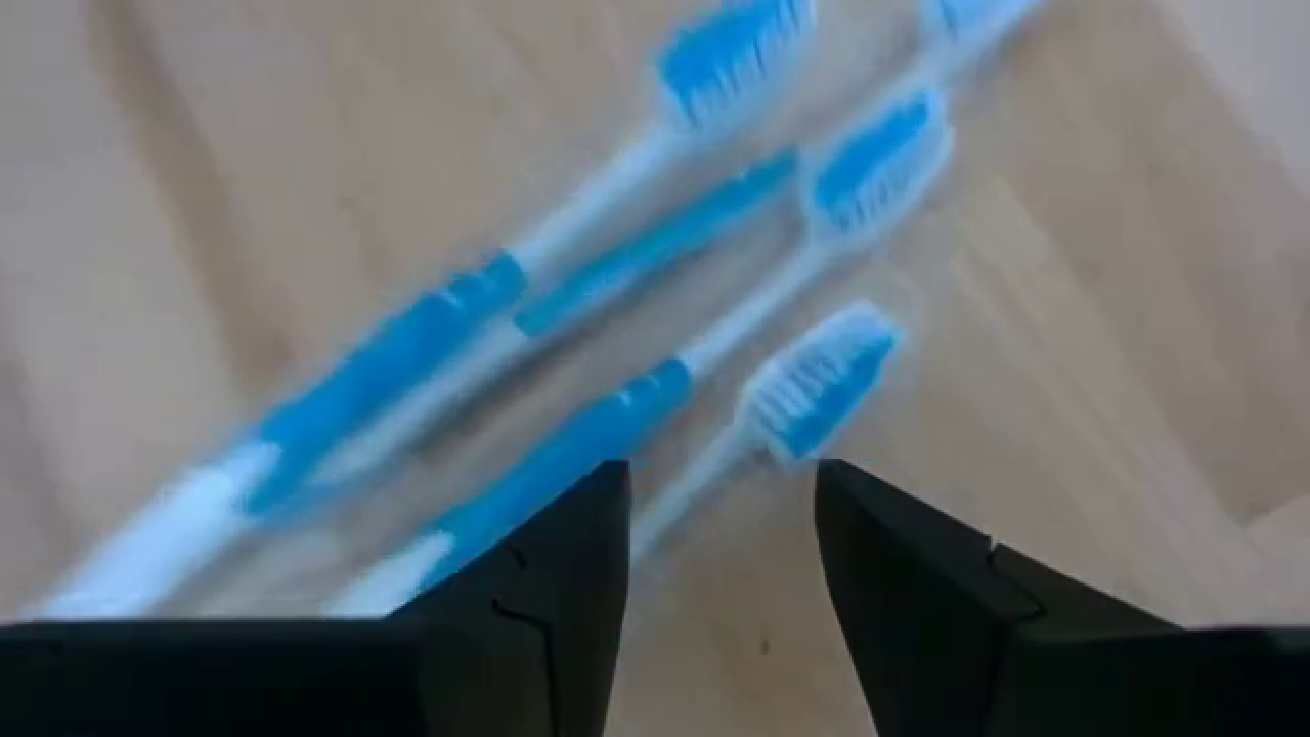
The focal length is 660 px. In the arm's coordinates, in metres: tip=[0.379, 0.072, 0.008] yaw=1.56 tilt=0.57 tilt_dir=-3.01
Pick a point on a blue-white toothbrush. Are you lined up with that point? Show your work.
Blue-white toothbrush: at (870, 183)
Where the gripper would land: (721, 485)
Gap right in the picture ≈ 0.030 m
Gap up in the picture ≈ 0.058 m
Picture right, in the arm's axes = (cos(yaw), sin(yaw)) = (cos(1.56), sin(1.56)) = (0.011, 1.000)
Picture up, in the arm's axes = (-sin(yaw), cos(yaw)) = (-1.000, 0.011)
Move = gap right × picture right + gap up × picture up = 0.030 × (0.011, 1.000) + 0.058 × (-1.000, 0.011) = (-0.058, 0.031) m
Goal = tip + move = (0.379, 0.072) + (-0.058, 0.031) = (0.321, 0.103) m
Distance to move = √((-0.058)² + 0.031²) = 0.066 m
Lined up (within 0.02 m)? 0.066 ≥ 0.02, so no
